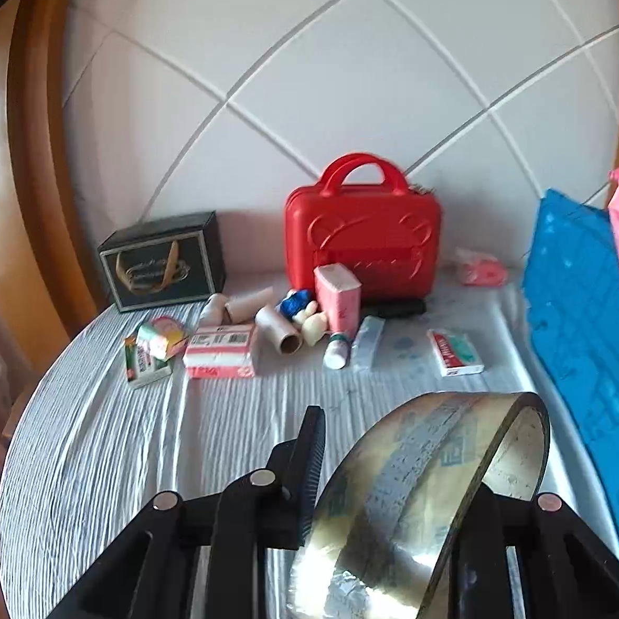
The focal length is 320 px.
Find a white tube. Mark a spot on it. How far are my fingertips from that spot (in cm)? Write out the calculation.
Where the fingertips would meet: at (354, 417), depth: about 13.1 cm
White tube: at (338, 350), depth: about 51.8 cm
Ahead = object depth - fingertip depth = 51.8 - 13.1 = 38.7 cm
Right of the fingertips: about -2.7 cm
Down from the fingertips: about -0.7 cm
Straight-line distance = sqrt(ahead^2 + right^2 + down^2) = sqrt(38.7^2 + (-2.7)^2 + (-0.7)^2) = 38.8 cm
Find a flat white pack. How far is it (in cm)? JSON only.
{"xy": [456, 353], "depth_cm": 53.4}
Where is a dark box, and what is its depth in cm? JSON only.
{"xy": [164, 261], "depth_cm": 57.6}
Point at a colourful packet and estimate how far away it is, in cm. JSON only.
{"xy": [164, 337], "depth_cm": 47.2}
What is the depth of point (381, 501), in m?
0.07
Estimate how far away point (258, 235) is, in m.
0.71
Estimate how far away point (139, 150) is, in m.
0.49
